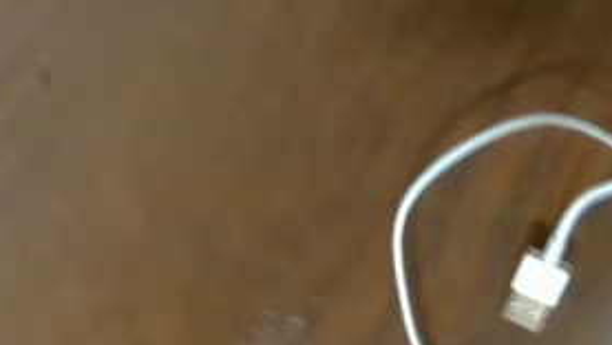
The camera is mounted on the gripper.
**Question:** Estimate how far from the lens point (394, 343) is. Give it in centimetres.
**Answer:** 24.9 cm

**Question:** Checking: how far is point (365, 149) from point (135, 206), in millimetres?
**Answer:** 114 mm

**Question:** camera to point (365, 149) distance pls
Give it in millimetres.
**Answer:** 261 mm

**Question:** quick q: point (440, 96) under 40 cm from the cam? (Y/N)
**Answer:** Y

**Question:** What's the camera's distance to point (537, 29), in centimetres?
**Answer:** 23.3 cm

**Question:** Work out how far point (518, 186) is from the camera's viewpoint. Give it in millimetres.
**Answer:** 232 mm

